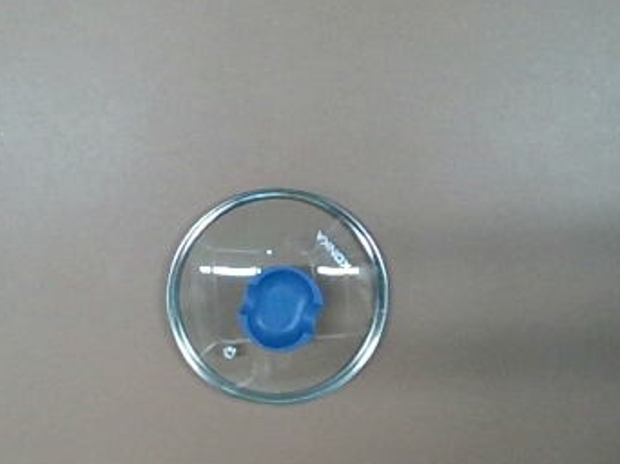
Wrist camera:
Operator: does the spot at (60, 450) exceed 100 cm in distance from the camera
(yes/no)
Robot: No.
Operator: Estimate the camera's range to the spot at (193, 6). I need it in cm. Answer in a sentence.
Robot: It's 53.6 cm away.
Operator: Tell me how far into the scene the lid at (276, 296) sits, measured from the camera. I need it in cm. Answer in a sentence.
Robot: It's roughly 50.3 cm from the lens.
